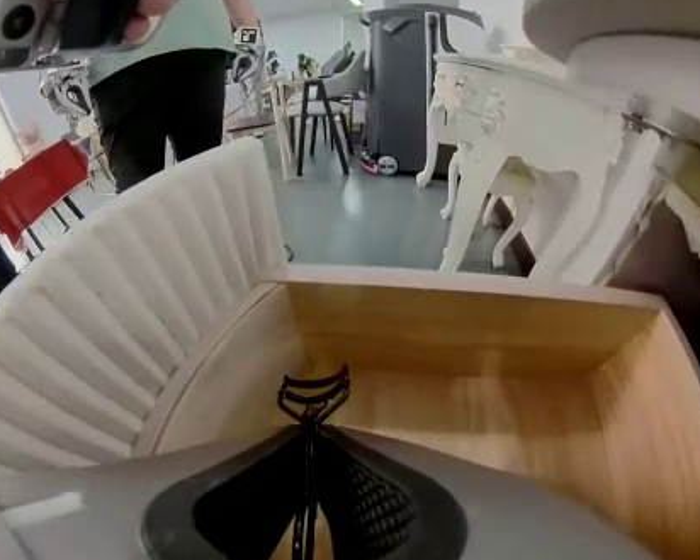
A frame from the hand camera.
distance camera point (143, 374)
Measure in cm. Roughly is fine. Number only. 8
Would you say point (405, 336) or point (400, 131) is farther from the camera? point (400, 131)
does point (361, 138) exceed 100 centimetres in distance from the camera yes
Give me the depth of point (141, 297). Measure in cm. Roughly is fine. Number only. 7
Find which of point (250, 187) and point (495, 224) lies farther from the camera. point (495, 224)
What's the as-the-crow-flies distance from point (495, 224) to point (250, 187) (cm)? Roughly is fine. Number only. 148
